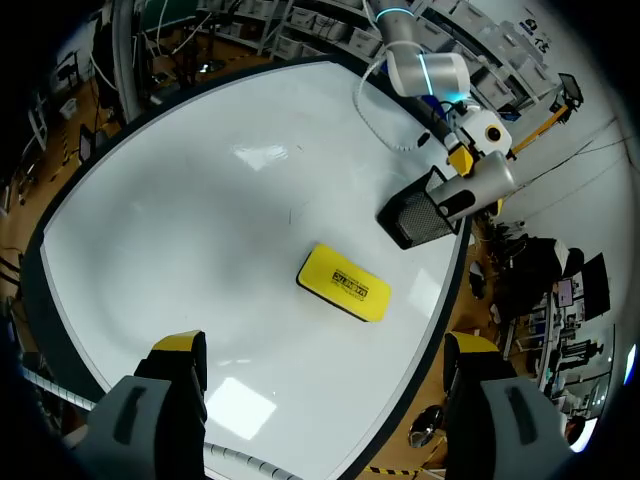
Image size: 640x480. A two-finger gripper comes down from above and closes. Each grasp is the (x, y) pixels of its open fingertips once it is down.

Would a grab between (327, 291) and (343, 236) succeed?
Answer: No

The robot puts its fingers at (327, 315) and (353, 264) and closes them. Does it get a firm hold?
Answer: Yes

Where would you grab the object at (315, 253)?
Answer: [[324, 319], [353, 259]]

